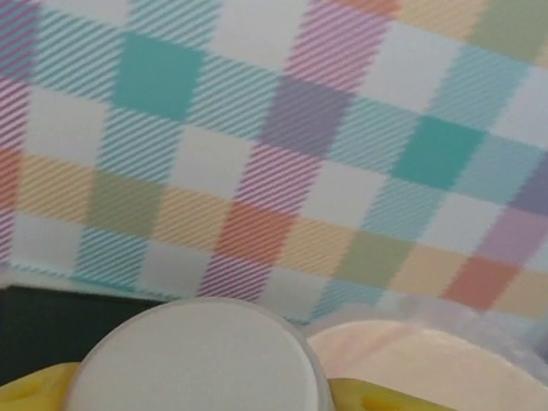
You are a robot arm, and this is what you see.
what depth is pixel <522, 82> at It's 25.2 inches away.
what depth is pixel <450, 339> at It's 15.1 inches away.
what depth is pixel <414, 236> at It's 29.6 inches away.
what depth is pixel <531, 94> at It's 25.6 inches away.
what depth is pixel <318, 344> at It's 13.5 inches away.
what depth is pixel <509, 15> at It's 23.3 inches away.
